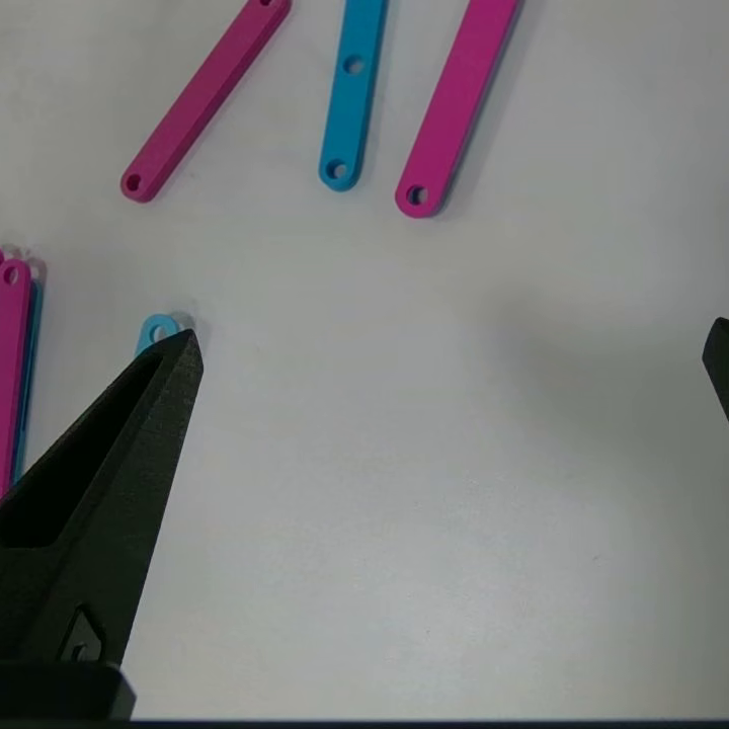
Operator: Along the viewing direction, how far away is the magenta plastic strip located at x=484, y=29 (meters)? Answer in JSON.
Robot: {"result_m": 0.281}
